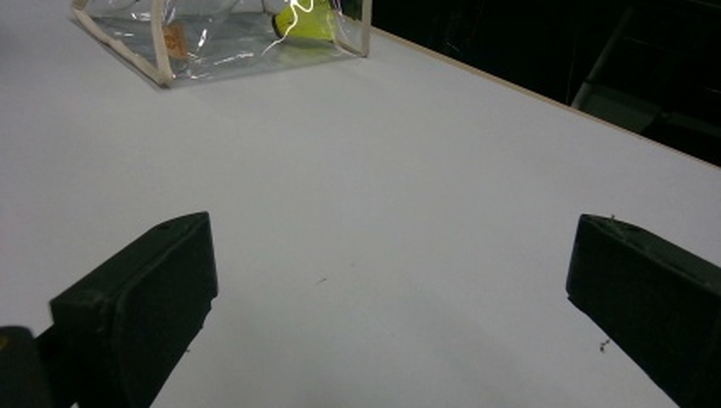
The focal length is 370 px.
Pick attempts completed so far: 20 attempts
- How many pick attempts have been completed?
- 20 attempts
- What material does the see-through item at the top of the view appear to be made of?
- It appears to be made of clear, flexible plastic.
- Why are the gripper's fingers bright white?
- They aren't white; the gripper's fingers are black or very dark.
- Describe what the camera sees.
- Two dark gripper fingers reach in from the left and right over a pale, mostly empty tabletop. Near the top left is a clear plastic bag or case with light edging and something yellow-green visible in it. Beyond the table's edge at the upper right, the background is very dark.
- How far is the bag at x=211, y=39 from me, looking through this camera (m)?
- 0.42m
